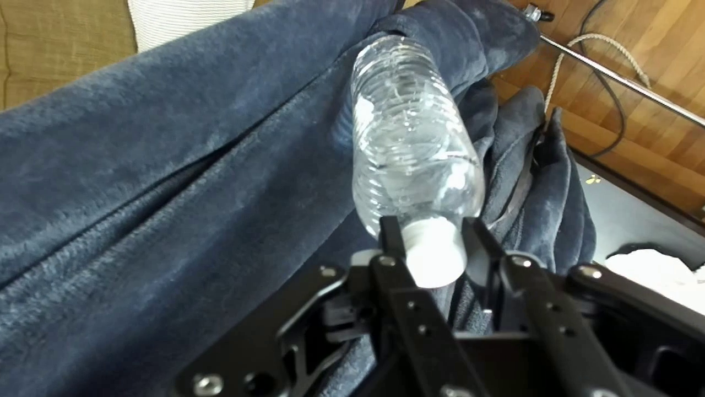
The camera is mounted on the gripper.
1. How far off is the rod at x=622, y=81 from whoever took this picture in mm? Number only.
1137
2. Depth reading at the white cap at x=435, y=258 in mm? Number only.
156
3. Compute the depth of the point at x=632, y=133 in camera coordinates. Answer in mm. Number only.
1219
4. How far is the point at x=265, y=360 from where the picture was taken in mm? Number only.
87
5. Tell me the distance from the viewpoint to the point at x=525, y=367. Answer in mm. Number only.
87
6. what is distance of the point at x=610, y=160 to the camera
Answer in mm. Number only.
1281
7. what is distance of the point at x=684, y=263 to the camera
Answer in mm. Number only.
900
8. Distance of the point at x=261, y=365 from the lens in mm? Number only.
86
